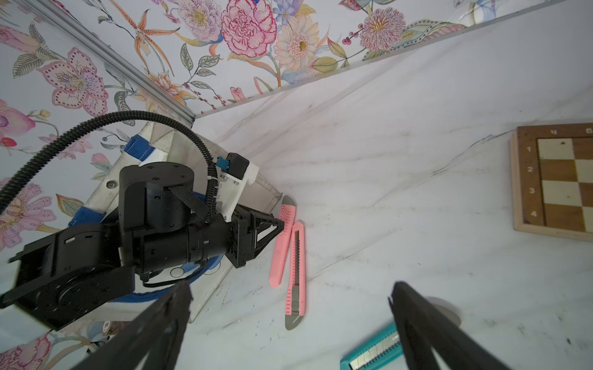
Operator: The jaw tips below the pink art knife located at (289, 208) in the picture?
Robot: yes
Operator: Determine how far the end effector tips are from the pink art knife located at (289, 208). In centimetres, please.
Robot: 31.2
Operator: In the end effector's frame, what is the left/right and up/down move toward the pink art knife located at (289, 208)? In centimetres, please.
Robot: 0.4 to the left, 14.5 down
